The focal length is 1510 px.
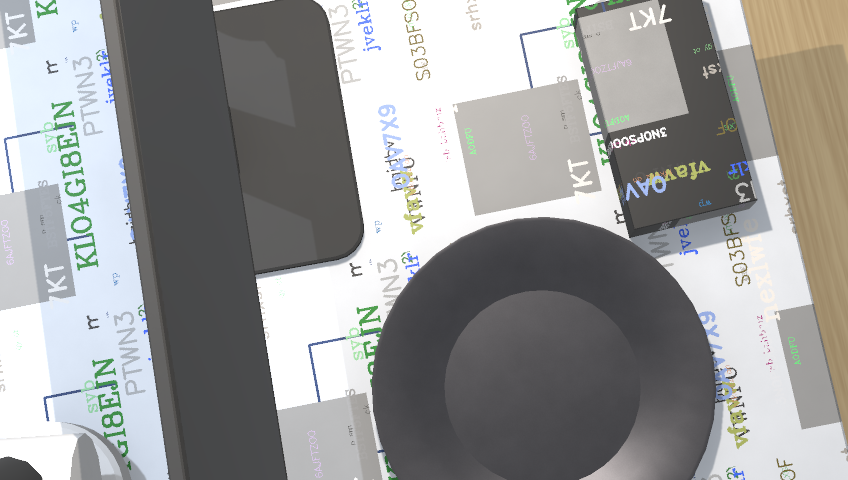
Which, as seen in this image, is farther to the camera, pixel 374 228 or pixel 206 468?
pixel 374 228

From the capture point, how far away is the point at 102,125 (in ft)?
4.04

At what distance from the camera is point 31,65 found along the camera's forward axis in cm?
124.1

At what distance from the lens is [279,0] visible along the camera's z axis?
1230 mm

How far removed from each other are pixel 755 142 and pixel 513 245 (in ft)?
0.69

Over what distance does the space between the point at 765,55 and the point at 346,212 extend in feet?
3.09

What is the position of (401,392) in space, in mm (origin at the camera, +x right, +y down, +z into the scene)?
(-18, 119, 1171)

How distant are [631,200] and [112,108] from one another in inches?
16.85

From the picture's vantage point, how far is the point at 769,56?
6.435 feet

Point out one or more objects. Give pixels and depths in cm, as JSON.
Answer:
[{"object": "plate", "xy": [543, 361], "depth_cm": 118.0}, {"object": "box", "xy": [663, 112], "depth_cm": 116.8}]

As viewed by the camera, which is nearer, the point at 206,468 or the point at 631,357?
the point at 206,468

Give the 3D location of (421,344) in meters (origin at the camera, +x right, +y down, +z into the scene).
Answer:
(-0.002, 0.082, 1.179)

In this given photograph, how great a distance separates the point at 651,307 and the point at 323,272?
26.1 cm

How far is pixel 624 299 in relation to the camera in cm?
117.9

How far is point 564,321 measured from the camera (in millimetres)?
1184

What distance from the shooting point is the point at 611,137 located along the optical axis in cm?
116.7

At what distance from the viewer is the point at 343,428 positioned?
118.3 cm
